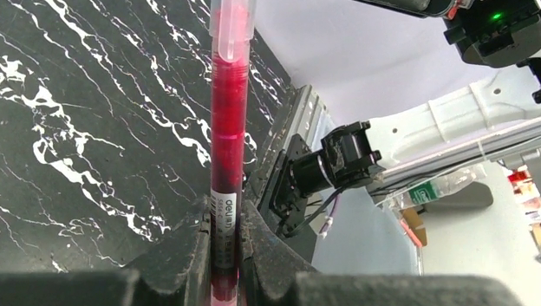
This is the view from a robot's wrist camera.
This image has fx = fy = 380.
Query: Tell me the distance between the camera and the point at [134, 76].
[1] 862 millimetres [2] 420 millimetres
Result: [2]
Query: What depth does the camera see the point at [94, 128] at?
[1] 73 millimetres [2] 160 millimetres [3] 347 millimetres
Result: [3]
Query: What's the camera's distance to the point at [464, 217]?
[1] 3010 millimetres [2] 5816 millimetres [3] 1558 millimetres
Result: [1]
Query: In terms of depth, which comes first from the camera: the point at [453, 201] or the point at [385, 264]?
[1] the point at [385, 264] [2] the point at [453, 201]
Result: [1]
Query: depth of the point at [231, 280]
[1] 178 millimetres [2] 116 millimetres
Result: [2]
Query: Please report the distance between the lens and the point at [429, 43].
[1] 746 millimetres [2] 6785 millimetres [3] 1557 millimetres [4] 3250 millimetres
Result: [1]
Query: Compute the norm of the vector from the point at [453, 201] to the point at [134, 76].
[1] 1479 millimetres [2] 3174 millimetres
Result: [2]
